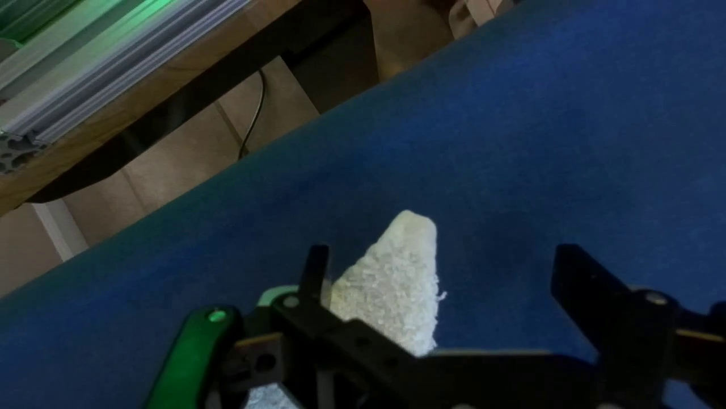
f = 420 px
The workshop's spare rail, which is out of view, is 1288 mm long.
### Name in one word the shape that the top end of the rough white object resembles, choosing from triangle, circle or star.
Triangle

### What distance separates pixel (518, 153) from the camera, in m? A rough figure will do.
Roughly 0.18 metres

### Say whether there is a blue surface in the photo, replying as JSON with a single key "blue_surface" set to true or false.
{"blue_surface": true}

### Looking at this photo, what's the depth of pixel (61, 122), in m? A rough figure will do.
Roughly 0.27 metres

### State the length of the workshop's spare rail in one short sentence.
The spare rail is 1288 mm long.

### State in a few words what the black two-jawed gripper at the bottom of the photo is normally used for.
Grasping and holding objects

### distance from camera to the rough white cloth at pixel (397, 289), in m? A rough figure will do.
Roughly 0.16 metres

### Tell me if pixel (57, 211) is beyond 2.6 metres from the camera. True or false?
False

